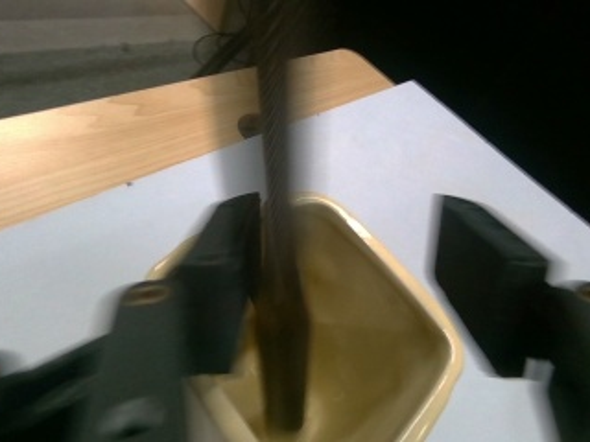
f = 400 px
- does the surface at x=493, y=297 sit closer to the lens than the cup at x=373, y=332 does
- Yes.
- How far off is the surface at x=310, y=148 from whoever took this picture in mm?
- About 357 millimeters.
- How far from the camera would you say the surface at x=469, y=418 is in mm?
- About 244 millimeters.
